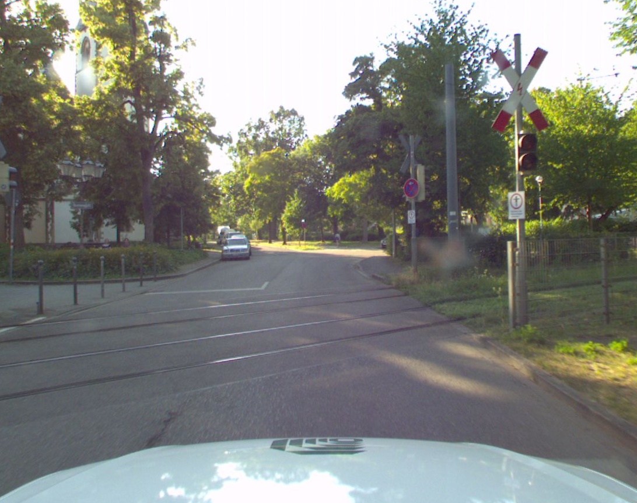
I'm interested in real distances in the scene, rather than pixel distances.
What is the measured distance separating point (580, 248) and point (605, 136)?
604 centimetres

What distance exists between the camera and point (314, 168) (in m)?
76.3

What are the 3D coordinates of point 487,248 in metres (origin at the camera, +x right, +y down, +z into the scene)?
(6.01, -0.14, 20.44)

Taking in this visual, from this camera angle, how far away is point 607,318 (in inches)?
342

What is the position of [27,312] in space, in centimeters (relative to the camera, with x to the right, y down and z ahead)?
(-587, 120, 1134)

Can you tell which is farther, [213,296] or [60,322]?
[213,296]

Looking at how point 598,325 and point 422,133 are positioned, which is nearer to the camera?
point 598,325

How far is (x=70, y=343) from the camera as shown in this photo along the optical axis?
25.7ft

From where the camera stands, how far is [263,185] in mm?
78016

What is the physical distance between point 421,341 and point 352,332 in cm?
115

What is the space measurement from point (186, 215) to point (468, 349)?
34203 mm

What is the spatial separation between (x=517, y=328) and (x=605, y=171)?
882 inches

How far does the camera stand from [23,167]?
2522cm

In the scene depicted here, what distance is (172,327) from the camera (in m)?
9.16

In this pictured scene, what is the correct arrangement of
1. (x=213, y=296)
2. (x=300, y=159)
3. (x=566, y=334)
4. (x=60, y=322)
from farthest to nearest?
(x=300, y=159) → (x=213, y=296) → (x=60, y=322) → (x=566, y=334)

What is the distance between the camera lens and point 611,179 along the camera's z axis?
26.3 metres

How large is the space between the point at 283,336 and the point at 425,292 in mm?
5176

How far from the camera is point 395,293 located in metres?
13.5

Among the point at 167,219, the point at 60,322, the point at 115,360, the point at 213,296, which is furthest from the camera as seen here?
the point at 167,219

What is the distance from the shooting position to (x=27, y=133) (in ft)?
86.2

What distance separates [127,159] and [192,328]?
74.4 ft

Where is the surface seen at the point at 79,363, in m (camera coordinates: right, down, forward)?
(-2.84, 1.29, 6.70)
